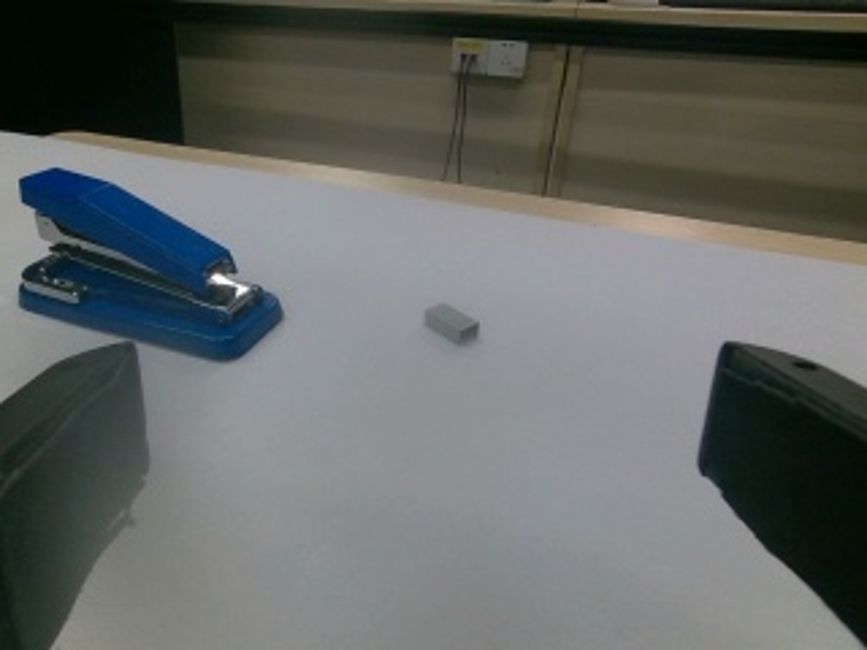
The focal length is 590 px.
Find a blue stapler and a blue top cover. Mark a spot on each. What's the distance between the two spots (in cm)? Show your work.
Blue stapler: pixel (134, 280), depth ≈ 27.7 cm
Blue top cover: pixel (104, 215), depth ≈ 26.6 cm
Gap in the image plane ≈ 3.0 cm
Depth gap = 27.7 − 26.6 = 1.1 cm
Distance = √(gap in the image plane² + depth gap²) = √(3.0² + 1.1²) = 3.2 cm
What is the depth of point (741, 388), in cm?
8.1
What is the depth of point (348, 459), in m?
0.208
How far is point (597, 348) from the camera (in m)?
0.266
